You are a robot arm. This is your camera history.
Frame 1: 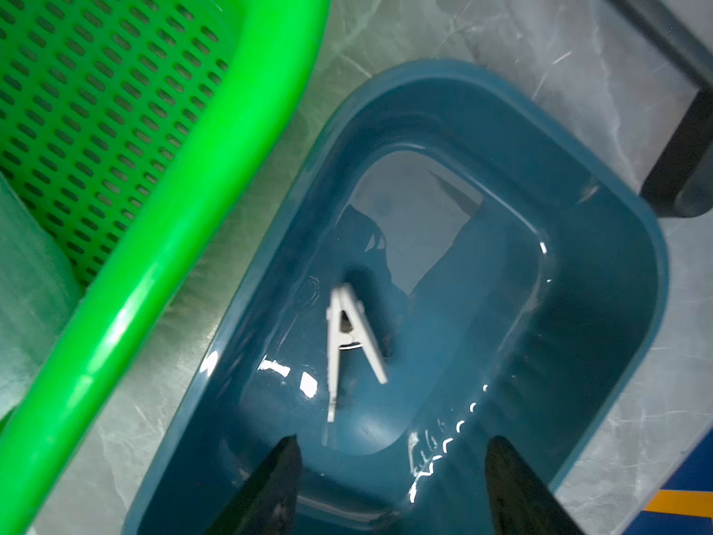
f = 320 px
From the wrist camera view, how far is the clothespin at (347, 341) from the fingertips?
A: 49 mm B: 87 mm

B

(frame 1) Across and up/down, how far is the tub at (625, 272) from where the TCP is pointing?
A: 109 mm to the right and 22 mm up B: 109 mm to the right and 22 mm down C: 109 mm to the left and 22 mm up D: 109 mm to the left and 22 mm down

A

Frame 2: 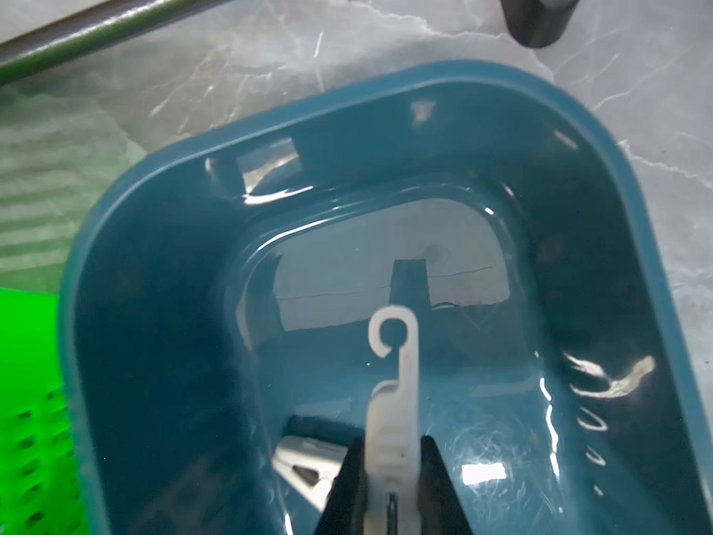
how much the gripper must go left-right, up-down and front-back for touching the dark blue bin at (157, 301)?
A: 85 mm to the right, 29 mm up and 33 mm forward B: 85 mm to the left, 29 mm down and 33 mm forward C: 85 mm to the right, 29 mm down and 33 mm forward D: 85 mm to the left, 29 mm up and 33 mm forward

D

